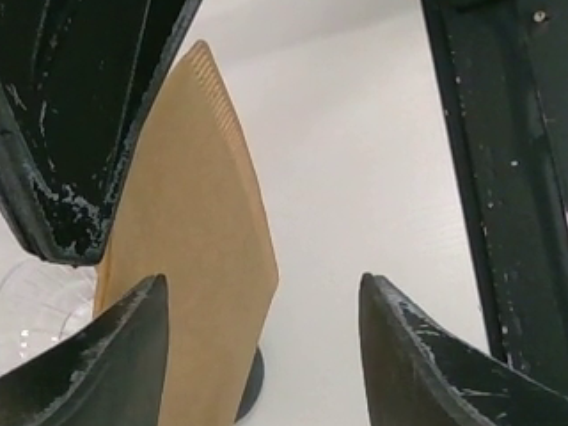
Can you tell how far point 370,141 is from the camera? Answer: 23.5 inches
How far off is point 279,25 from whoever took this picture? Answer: 26.7 inches
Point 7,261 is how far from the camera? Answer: 28.2 inches
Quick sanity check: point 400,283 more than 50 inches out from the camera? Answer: no
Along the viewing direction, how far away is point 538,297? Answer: 19.7 inches
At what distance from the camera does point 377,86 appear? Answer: 24.1 inches
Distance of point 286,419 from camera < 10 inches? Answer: no
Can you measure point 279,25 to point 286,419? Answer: 14.6 inches
